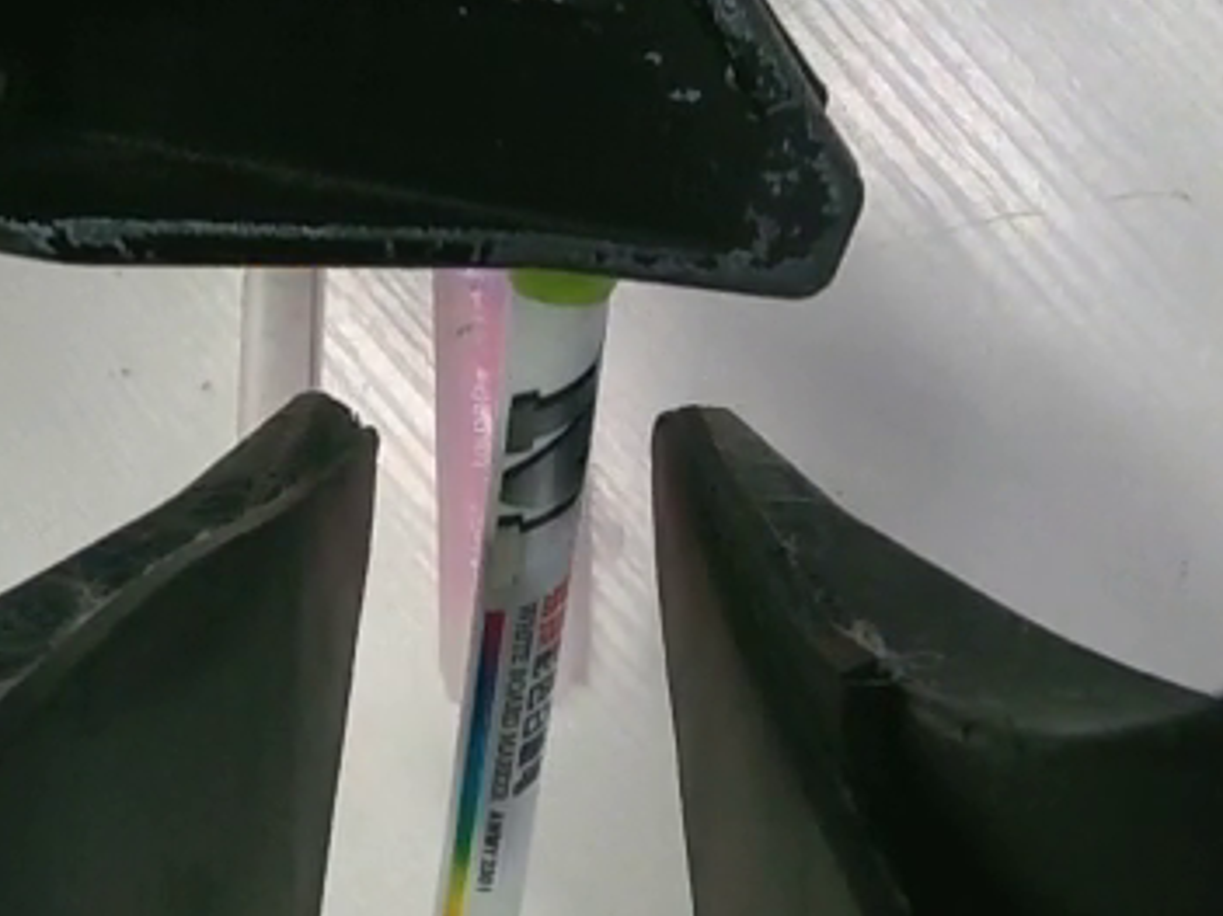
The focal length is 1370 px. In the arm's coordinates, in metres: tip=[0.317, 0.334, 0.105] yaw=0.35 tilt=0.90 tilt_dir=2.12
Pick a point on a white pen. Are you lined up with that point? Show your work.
White pen: pixel (517, 705)
Where the gripper would land if lowered straight down: (508, 428)
Offset right in the image ≈ 0.001 m
Offset up in the image ≈ -0.030 m
Image right, in the arm's axes = (cos(yaw), sin(yaw)) = (cos(0.35), sin(0.35)) = (0.939, 0.343)
Image up, in the arm's axes = (-sin(yaw), cos(yaw)) = (-0.343, 0.939)
Move = offset right · image right + offset up · image up = 0.001 · (0.939, 0.343) + (-0.030) · (-0.343, 0.939) = (0.011, -0.028) m
Target = tip + move = (0.317, 0.334) + (0.011, -0.028) = (0.328, 0.306) m
Length of the move = √(0.011² + (-0.028)²) = 0.030 m
Lined up (within 0.02 m)? 0.030 ≥ 0.02, so no
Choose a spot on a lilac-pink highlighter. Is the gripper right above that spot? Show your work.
Lilac-pink highlighter: pixel (461, 444)
Where the gripper would land if lowered straight down: (508, 428)
Offset right in the image ≈ -0.033 m
Offset up in the image ≈ -0.014 m
Image right, in the arm's axes = (cos(yaw), sin(yaw)) = (cos(0.35), sin(0.35)) = (0.939, 0.343)
Image up, in the arm's axes = (-sin(yaw), cos(yaw)) = (-0.343, 0.939)
Move = offset right · image right + offset up · image up = -0.033 · (0.939, 0.343) + (-0.014) · (-0.343, 0.939) = (-0.026, -0.024) m
Target = tip + move = (0.317, 0.334) + (-0.026, -0.024) = (0.291, 0.310) m
Length of the move = √((-0.026)² + (-0.024)²) = 0.035 m
Lined up (within 0.02 m)? 0.035 ≥ 0.02, so no
